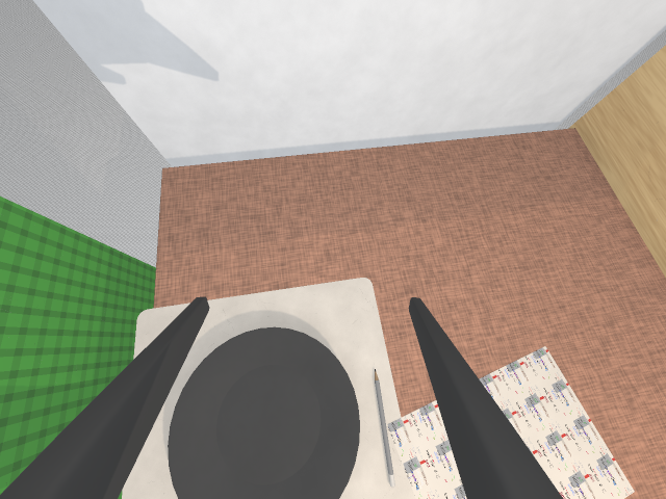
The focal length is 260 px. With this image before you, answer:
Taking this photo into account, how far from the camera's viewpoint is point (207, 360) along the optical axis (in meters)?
0.376

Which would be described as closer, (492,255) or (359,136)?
(492,255)

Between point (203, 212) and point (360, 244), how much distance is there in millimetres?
298

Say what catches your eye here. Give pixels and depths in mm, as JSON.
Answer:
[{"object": "pen", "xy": [384, 431], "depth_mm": 372}, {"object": "plate", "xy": [265, 421], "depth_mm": 371}]

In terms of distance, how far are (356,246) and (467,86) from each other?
38.3cm

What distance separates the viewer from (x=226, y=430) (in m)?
0.365

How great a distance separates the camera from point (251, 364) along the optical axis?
0.393 metres

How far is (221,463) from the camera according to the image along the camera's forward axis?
1.152 feet

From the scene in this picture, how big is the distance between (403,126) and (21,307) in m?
0.892

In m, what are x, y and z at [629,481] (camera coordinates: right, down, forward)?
(0.428, 0.337, 0.374)

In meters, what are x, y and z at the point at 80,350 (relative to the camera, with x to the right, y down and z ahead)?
(-0.638, 0.256, 0.653)

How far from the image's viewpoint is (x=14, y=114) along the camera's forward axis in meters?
1.465

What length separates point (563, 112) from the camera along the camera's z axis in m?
0.618

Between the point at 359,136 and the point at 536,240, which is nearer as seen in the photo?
the point at 536,240

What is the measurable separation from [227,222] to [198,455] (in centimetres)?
35.1

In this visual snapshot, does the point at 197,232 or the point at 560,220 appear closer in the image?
the point at 197,232

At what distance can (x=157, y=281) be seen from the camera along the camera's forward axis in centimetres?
43.4

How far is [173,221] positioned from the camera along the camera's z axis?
0.471m
